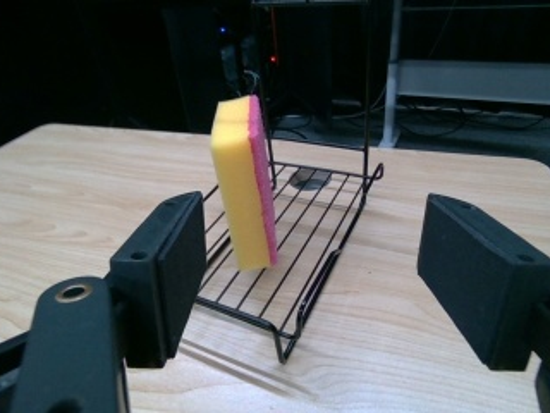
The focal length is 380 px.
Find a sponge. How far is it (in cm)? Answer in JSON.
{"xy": [241, 184], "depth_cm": 23.8}
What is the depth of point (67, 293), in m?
0.066
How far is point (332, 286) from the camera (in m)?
0.306
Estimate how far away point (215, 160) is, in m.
0.231
